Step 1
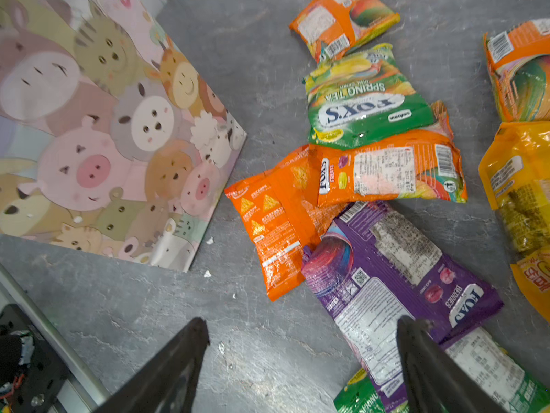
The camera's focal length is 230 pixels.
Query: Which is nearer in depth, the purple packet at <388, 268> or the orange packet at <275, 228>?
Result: purple packet
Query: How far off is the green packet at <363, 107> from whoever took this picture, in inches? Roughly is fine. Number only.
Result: 10
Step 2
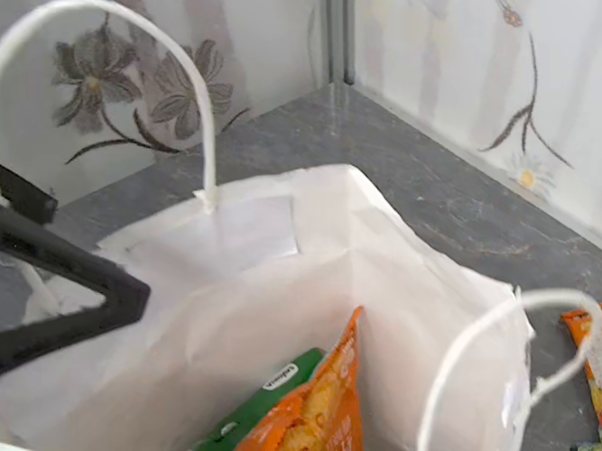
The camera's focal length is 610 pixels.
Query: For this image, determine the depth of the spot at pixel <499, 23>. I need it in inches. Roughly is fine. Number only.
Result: 27
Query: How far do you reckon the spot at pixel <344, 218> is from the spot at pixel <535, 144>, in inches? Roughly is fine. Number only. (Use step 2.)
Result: 18
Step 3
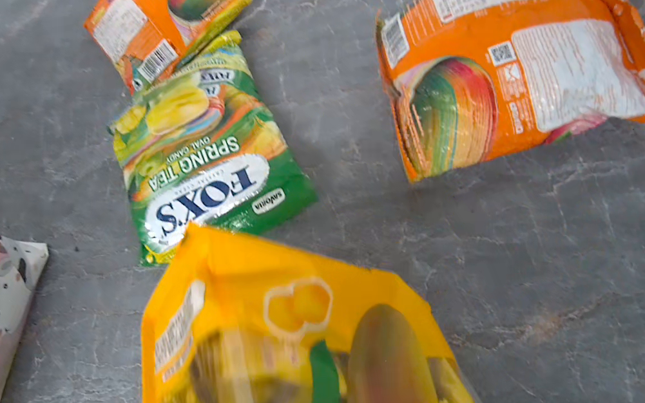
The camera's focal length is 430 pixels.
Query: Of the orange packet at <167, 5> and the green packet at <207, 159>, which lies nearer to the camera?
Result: green packet
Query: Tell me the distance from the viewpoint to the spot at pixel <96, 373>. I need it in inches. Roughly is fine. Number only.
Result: 12
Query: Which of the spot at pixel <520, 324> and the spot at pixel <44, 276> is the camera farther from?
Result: spot at pixel <44, 276>
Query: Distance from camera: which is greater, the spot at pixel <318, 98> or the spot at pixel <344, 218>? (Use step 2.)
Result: spot at pixel <318, 98>
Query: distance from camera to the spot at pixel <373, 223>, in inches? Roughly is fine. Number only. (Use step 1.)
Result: 9
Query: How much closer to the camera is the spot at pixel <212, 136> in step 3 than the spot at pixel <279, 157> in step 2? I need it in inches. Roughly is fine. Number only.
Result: 18
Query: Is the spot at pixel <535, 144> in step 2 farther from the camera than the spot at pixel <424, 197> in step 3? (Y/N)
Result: Y
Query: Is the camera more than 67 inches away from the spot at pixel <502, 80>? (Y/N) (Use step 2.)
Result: N
